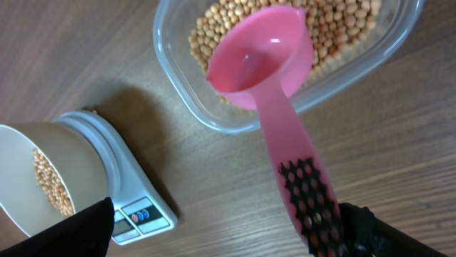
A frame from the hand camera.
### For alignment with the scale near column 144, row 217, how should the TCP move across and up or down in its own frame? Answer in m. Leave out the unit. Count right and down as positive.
[-0.119, 0.186]

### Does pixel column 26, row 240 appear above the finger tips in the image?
no

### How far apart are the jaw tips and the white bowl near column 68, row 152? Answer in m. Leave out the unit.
0.236

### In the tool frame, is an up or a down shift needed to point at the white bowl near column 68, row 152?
down

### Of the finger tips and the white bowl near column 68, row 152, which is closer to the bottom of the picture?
the finger tips

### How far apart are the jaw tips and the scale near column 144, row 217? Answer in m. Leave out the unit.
0.284

